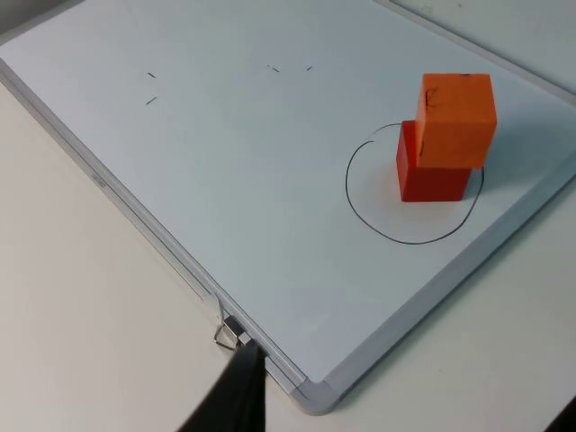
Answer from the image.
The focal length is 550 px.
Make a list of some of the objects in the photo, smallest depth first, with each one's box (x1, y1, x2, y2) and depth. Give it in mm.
orange cube: [416, 74, 497, 168], 396 mm
red cube: [396, 121, 472, 202], 458 mm
whiteboard: [0, 0, 576, 406], 554 mm

